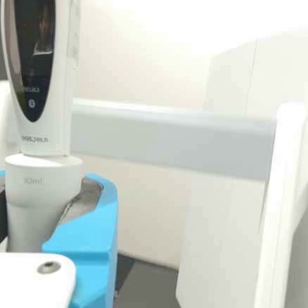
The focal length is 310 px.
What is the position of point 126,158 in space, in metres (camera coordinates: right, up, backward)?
(-0.025, -0.004, -0.279)

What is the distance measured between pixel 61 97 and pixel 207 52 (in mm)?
976

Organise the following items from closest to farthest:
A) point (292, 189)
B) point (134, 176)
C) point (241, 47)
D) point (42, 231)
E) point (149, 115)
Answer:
1. point (42, 231)
2. point (292, 189)
3. point (149, 115)
4. point (241, 47)
5. point (134, 176)

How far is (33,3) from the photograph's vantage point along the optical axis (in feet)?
0.306

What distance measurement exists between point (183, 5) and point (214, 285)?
891 millimetres

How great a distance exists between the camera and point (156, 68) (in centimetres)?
106.1

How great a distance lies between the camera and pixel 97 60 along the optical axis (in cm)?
112.4

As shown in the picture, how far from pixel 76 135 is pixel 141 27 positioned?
2.892 feet

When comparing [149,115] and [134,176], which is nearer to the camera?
[149,115]

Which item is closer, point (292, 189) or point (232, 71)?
point (292, 189)

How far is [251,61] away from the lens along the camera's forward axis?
0.384 meters

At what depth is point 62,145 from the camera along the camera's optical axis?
10.9 cm

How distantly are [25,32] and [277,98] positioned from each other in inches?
11.37

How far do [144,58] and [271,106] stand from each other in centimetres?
80.2

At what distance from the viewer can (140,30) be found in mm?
1067

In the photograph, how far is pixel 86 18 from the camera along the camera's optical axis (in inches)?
43.94

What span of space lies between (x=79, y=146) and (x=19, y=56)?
197mm

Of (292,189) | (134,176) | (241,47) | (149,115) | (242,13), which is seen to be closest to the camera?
(292,189)

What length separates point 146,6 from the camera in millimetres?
1053

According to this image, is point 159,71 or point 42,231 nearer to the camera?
point 42,231

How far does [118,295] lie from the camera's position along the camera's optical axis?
62.6cm

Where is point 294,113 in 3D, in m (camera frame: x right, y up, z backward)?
(0.108, 0.032, -0.242)

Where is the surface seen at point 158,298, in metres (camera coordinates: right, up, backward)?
(0.009, -0.299, -0.639)
